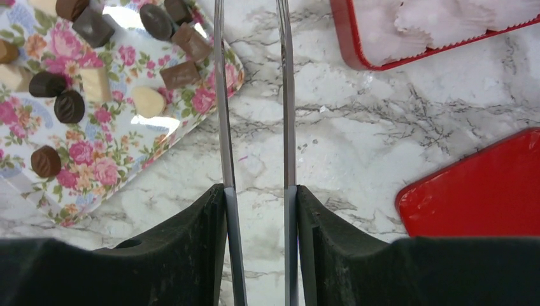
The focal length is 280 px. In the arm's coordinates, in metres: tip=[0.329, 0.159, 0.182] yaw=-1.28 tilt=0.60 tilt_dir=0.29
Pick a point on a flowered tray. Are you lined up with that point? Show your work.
Flowered tray: pixel (109, 146)
Spot straight below the gripper: (267, 131)
Error right in the image ~ -0.181 m
Error up in the image ~ -0.014 m
Image right, in the arm's axes = (cos(yaw), sin(yaw)) = (cos(-1.28), sin(-1.28)) = (0.287, -0.958)
Image up, in the arm's axes = (-sin(yaw), cos(yaw)) = (0.958, 0.287)
Move = error right * image right + error up * image up = -0.181 * (0.287, -0.958) + (-0.014) * (0.958, 0.287) = (-0.065, 0.169) m
Goal = tip + move = (0.329, 0.159) + (-0.065, 0.169) = (0.264, 0.328) m
Distance to move = sqrt((-0.065)**2 + 0.169**2) = 0.181 m
Lined up (within 0.02 m)? 0.181 >= 0.02, so no
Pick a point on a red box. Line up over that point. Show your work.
Red box: pixel (353, 57)
Spot straight below the gripper: (267, 131)
Error right in the image ~ 0.079 m
Error up in the image ~ 0.076 m
Image right, in the arm's axes = (cos(yaw), sin(yaw)) = (cos(-1.28), sin(-1.28)) = (0.287, -0.958)
Image up, in the arm's axes = (-sin(yaw), cos(yaw)) = (0.958, 0.287)
Move = error right * image right + error up * image up = 0.079 * (0.287, -0.958) + 0.076 * (0.958, 0.287) = (0.095, -0.054) m
Goal = tip + move = (0.329, 0.159) + (0.095, -0.054) = (0.424, 0.105) m
Distance to move = sqrt(0.095**2 + (-0.054)**2) = 0.109 m
Lined up before the move (within 0.02 m)? 0.109 >= 0.02, so no
